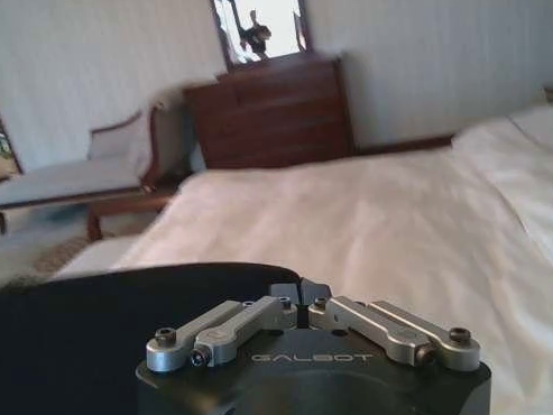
1. Say the depth of pixel (530, 14). In cm, please.
295.1
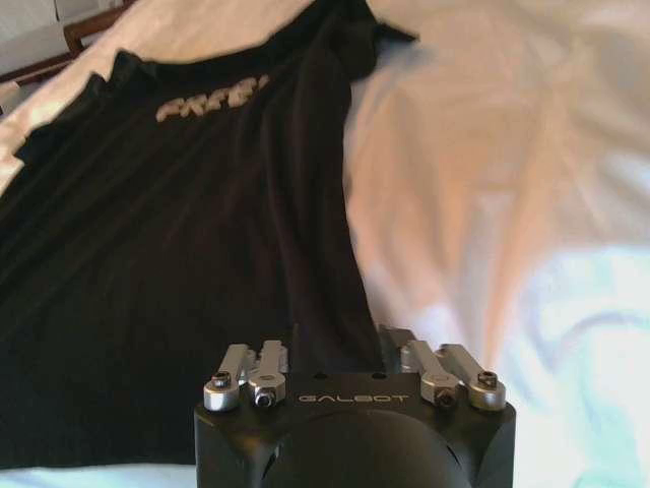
2. Say the depth of pixel (26, 232). In cm, please.
44.3
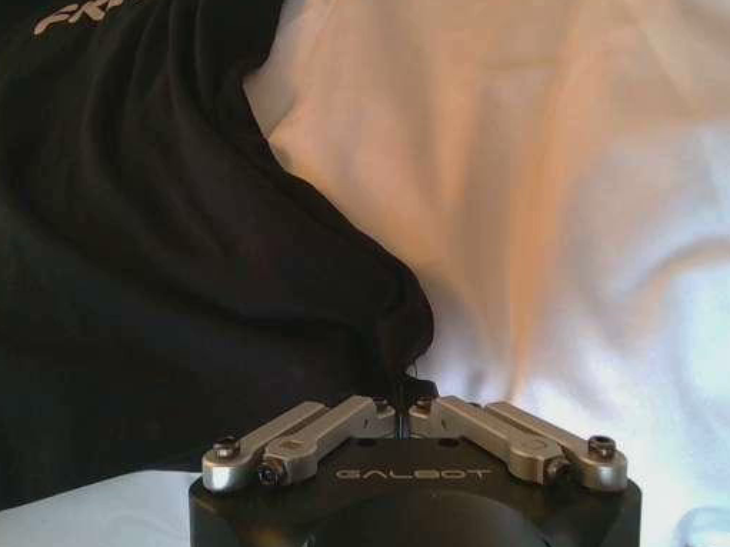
3. Say the depth of pixel (190, 86). In cm, please.
33.6
